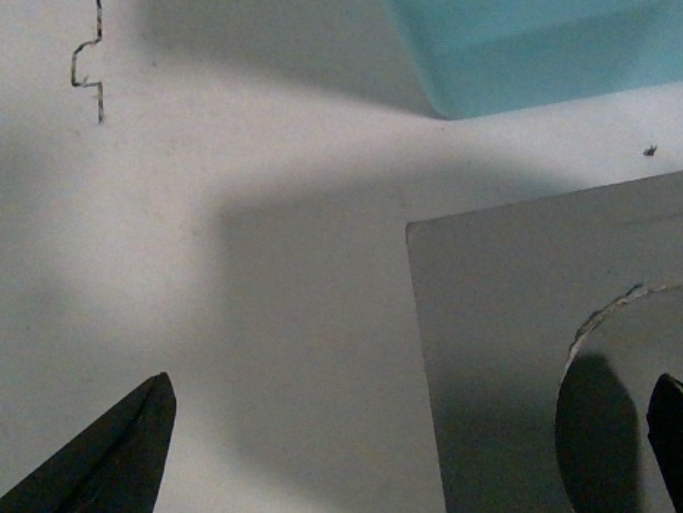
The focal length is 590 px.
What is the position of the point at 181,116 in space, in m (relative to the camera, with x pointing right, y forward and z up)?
(-0.062, 0.229, 0.054)

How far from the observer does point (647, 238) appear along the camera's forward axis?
0.314 ft

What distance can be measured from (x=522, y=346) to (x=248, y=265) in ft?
0.414

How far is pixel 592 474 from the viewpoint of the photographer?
10.0 centimetres

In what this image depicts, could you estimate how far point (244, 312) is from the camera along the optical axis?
0.204 metres

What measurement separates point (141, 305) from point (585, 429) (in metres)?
0.163

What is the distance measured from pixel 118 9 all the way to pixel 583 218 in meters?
0.227

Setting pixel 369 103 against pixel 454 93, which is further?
pixel 369 103

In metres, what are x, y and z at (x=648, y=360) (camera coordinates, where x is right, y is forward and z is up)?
(0.055, 0.104, -0.019)

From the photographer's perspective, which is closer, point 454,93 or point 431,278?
point 431,278

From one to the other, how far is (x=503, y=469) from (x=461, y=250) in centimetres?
3.8

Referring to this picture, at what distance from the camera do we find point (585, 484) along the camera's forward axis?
0.326 feet

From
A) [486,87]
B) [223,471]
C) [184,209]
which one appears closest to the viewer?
[486,87]

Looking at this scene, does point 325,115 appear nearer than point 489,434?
No

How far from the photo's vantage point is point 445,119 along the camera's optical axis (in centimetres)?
19.8

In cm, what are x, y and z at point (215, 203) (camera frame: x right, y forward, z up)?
(-4.6, 21.7, 1.9)

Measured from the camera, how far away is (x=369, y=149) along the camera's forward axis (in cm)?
20.4

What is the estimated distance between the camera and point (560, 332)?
0.097 m

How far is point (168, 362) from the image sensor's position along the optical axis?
0.682ft

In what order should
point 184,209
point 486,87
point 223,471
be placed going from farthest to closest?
point 184,209 > point 223,471 > point 486,87

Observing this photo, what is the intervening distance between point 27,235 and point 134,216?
0.050m

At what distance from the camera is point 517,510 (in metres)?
0.093

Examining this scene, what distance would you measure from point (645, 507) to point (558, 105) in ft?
0.428
